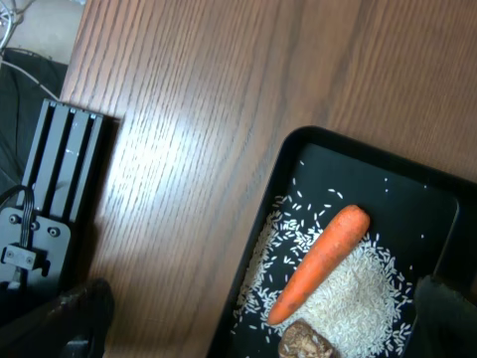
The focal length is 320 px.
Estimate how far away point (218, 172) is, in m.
0.307
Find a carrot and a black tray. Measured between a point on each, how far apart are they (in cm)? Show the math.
Carrot: pixel (340, 237), depth ≈ 27.7 cm
Black tray: pixel (433, 214), depth ≈ 29.9 cm
Difference across the image ≈ 9.4 cm
Depth difference = 29.9 − 27.7 = 2.2 cm
Total distance = √(difference across the image² + depth difference²) = √(9.4² + 2.2²) = 9.7 cm
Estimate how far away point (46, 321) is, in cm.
6.7
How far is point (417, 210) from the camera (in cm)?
29.9
